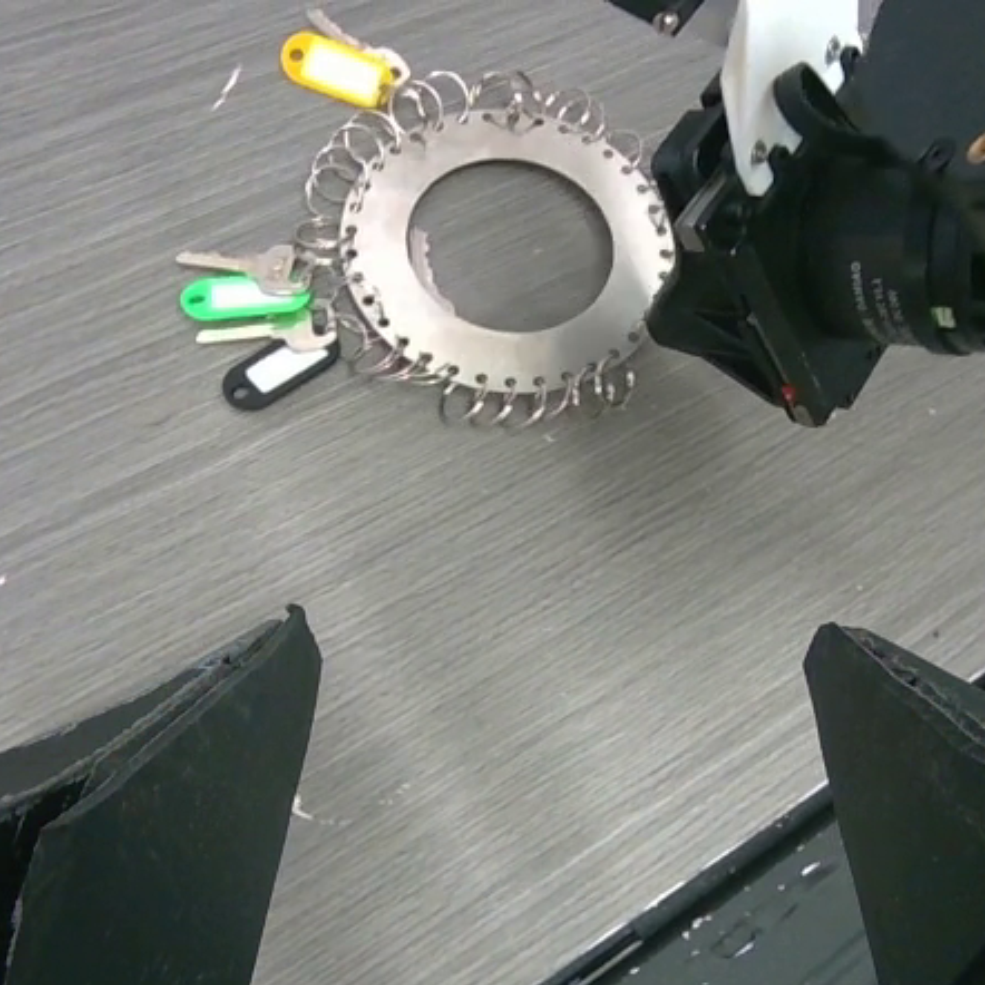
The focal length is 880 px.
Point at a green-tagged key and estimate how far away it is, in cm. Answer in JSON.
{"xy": [217, 299], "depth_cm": 33.7}
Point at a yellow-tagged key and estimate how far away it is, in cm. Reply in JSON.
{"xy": [330, 67], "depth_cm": 37.3}
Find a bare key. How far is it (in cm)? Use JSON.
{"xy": [277, 268], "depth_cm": 35.0}
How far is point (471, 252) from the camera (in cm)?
36.9
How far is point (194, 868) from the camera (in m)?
0.098
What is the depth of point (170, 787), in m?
0.092
